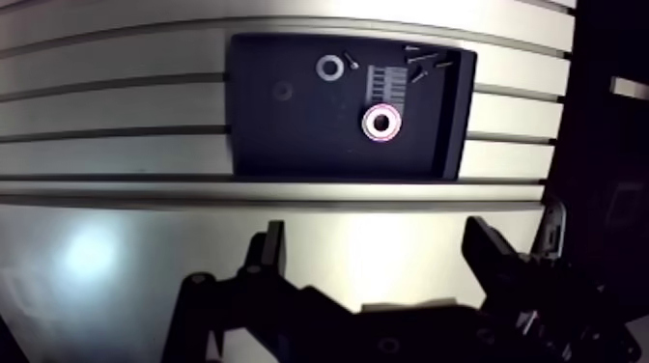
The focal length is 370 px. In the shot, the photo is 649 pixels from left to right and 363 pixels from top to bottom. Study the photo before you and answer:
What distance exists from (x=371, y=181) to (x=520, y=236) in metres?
0.21

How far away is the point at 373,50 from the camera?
1.002 feet

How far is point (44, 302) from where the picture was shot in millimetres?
422

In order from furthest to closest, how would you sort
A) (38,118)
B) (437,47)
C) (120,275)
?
(120,275) > (38,118) > (437,47)

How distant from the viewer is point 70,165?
347 mm

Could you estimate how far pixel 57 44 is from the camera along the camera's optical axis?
0.968 feet

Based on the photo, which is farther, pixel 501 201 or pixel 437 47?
pixel 501 201

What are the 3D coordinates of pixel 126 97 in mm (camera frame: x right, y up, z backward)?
(-179, 85, -321)

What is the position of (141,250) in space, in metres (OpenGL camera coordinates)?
(-0.190, -0.073, -0.382)

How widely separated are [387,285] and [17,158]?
0.47m

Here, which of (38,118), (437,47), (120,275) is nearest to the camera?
(437,47)

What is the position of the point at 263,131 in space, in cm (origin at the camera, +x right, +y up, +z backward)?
(-4.3, 4.8, -33.3)

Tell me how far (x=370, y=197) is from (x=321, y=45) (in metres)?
0.16

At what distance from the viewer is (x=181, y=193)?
36.6cm

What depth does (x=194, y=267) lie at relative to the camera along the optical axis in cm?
39.5

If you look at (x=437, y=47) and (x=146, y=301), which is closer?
(x=437, y=47)

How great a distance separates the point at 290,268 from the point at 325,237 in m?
0.06

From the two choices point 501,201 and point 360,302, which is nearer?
point 501,201

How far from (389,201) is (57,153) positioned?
1.204 ft

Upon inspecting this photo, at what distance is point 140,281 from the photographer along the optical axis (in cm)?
40.2

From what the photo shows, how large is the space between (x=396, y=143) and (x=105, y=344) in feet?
1.60

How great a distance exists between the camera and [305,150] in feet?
1.12

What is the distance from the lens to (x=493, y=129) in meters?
0.35
